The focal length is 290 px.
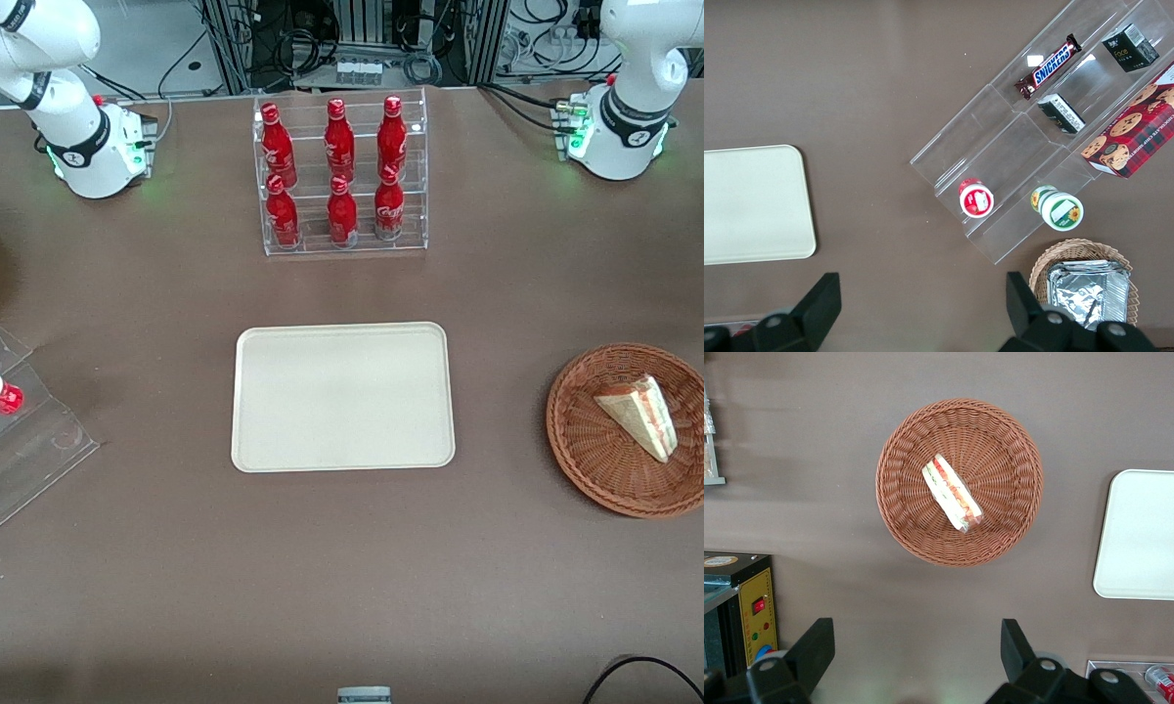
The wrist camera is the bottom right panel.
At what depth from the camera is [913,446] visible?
52.5 centimetres

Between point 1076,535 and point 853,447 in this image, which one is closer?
point 853,447

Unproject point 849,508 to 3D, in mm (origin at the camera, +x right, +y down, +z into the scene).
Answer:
(-181, -46, 564)

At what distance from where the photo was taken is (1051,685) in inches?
3.65

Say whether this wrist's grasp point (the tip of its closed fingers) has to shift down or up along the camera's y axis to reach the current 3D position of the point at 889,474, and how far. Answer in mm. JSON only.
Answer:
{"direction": "up", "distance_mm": 156}

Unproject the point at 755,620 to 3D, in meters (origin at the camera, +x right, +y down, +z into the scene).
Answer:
(-0.355, 0.169, 0.542)

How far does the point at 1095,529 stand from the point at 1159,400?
254mm

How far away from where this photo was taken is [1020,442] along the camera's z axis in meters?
0.49

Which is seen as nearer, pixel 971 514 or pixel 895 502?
pixel 971 514

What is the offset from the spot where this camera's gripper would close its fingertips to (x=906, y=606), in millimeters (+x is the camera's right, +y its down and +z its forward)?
(-62, 107, 448)

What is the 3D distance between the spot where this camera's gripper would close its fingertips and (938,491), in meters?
0.34

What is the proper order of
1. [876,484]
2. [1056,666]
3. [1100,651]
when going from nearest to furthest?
1. [1056,666]
2. [876,484]
3. [1100,651]

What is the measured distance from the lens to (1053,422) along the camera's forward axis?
52.5 centimetres

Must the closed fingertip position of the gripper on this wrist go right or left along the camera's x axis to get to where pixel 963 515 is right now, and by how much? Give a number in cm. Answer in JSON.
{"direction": "right", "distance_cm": 4.8}

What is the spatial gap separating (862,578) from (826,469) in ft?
0.76

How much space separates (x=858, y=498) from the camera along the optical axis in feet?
1.84

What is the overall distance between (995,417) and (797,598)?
0.54 m

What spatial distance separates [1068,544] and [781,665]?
0.57 m

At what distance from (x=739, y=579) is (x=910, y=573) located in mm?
304

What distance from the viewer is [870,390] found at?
51.5 centimetres

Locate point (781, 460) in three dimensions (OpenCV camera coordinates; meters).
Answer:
(-0.307, -0.138, 0.544)

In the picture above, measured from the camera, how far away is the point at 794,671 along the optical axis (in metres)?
0.11

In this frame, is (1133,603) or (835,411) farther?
(1133,603)

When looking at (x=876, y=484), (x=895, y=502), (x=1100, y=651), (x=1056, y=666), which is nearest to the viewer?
(x=1056, y=666)

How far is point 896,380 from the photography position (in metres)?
0.51

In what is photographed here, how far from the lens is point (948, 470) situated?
0.49 m

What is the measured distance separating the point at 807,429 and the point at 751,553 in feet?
0.93
